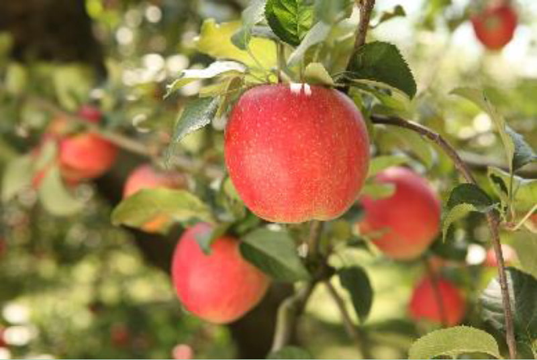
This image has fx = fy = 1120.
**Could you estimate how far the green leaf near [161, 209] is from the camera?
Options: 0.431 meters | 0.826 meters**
0.826 meters

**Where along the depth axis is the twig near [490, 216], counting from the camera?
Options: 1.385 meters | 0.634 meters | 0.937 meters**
0.634 meters

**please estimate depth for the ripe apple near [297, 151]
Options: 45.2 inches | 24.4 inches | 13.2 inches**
24.4 inches

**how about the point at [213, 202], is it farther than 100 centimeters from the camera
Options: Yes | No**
No

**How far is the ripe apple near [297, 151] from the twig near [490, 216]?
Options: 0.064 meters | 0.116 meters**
0.116 meters

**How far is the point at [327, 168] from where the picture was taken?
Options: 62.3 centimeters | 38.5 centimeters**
62.3 centimeters

